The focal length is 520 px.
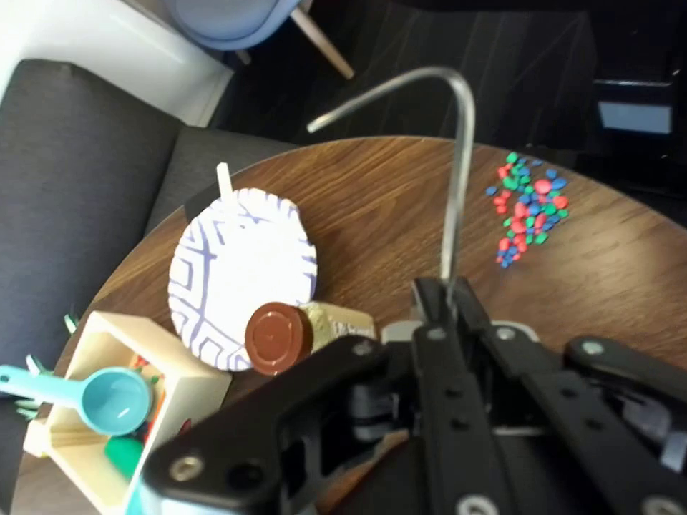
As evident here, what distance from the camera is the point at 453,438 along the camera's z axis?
85mm

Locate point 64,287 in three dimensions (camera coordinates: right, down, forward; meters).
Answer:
(-0.754, 0.081, 1.421)

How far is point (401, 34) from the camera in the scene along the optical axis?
5.295ft

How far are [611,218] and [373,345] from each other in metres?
0.269

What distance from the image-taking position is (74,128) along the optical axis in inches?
53.89

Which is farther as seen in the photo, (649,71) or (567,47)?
(567,47)

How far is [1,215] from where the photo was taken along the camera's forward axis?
1.341 meters

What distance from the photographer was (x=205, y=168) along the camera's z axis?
1.517 meters

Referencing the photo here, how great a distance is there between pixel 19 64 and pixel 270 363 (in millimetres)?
1490

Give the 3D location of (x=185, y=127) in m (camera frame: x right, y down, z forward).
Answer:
(-0.485, -0.399, 1.615)

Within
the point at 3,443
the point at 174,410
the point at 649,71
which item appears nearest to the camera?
the point at 174,410

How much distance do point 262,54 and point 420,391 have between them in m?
2.018

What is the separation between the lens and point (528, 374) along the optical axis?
106mm

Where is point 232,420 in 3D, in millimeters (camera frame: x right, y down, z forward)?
(-20, 30, 96)

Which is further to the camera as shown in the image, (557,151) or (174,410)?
(557,151)

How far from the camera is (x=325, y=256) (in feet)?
1.434

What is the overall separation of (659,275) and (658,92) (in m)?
0.550

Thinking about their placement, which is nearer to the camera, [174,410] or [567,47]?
[174,410]

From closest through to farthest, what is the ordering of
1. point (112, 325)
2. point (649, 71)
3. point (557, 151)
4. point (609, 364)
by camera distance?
point (609, 364) < point (112, 325) < point (649, 71) < point (557, 151)

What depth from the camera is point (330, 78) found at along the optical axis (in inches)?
68.86

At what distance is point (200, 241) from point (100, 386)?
6.37 inches

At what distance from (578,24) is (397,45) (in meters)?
0.523

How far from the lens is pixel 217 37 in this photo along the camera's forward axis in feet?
5.136
